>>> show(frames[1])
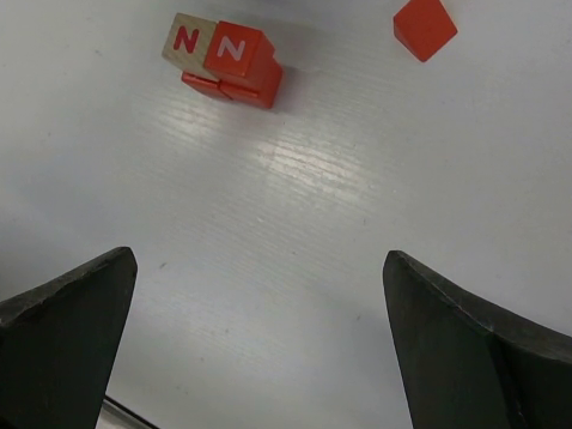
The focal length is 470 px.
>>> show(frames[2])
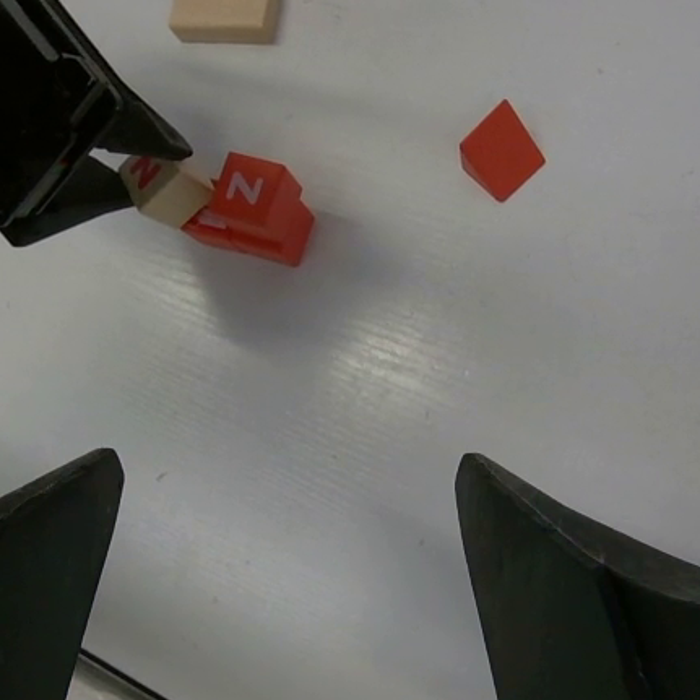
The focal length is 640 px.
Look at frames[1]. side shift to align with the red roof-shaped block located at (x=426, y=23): right by 9.9 cm
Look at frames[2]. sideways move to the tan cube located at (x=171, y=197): left by 6.1 cm
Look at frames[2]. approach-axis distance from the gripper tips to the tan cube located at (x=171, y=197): 17.9 cm
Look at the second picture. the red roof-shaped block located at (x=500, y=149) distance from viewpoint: 30.0 cm
